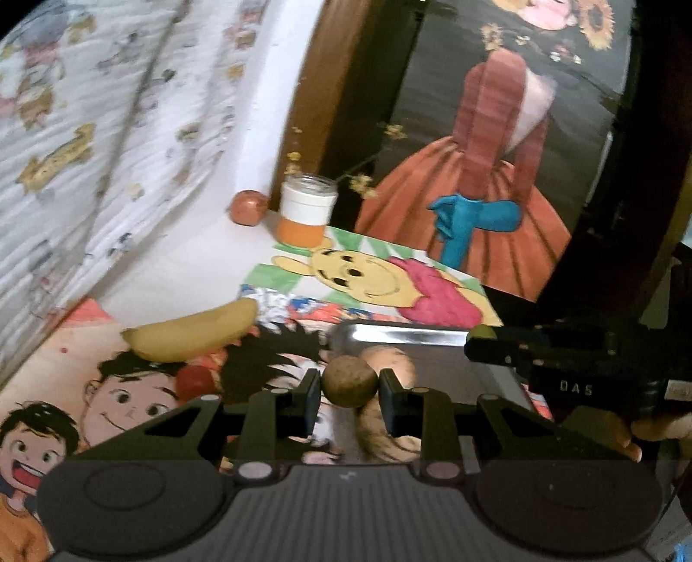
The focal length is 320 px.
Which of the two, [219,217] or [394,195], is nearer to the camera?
[219,217]

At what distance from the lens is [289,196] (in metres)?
0.45

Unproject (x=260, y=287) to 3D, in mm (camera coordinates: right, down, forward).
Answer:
(-103, -15, 366)

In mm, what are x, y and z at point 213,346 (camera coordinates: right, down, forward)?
(-113, 39, 250)

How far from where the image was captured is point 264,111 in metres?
0.48

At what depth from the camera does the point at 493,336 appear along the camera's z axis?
0.707 ft

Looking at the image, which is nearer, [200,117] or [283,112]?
[200,117]

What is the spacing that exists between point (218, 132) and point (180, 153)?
8.8cm

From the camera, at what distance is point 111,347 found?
8.63 inches

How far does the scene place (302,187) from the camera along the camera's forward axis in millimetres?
449

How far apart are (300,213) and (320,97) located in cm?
21.8

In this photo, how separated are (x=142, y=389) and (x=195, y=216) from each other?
0.30 metres

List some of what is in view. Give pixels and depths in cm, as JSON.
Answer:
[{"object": "small round brown fruit", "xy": [348, 381], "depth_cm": 15.1}, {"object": "red tomato", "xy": [195, 381], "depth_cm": 20.5}, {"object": "shiny metal tray", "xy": [402, 335], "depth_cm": 35.0}, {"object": "reddish round fruit", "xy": [248, 208], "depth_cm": 49.1}, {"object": "yellow banana", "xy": [190, 331], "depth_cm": 23.8}]

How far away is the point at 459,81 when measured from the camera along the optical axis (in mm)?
592

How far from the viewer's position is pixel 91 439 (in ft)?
0.49

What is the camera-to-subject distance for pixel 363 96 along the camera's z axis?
0.64 m

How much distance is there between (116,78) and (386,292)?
1.343ft

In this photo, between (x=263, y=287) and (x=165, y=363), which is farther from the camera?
(x=263, y=287)
